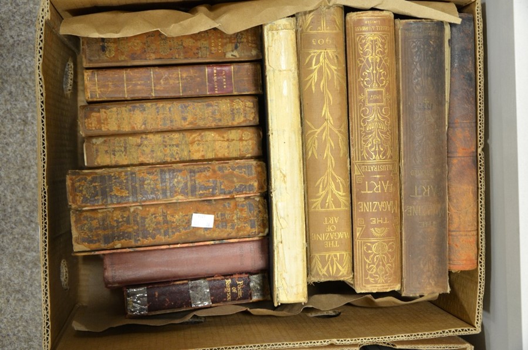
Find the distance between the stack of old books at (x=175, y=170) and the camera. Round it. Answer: 89 cm
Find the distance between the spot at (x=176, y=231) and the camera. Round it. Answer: 90 cm
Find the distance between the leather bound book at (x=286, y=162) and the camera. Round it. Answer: 87 cm
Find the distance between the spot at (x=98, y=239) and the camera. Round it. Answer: 89 cm
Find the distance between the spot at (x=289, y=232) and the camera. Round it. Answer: 87 cm
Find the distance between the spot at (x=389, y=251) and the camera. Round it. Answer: 88 cm
